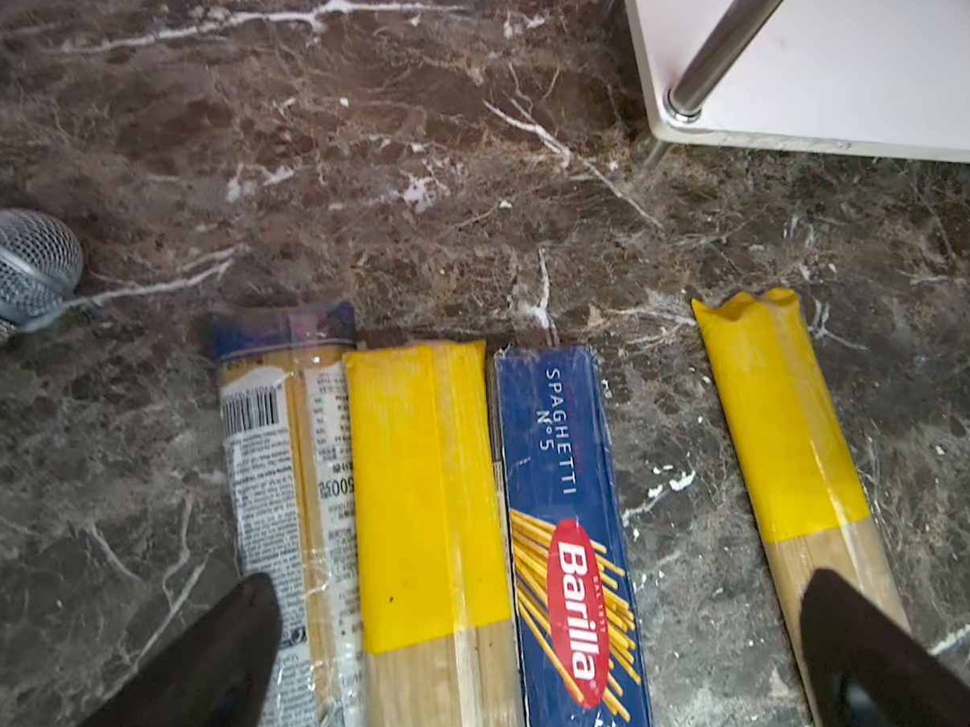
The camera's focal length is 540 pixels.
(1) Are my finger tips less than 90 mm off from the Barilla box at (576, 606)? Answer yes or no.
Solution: No.
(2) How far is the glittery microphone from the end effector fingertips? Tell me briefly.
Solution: The separation between the fingertips and the glittery microphone measures 312 mm.
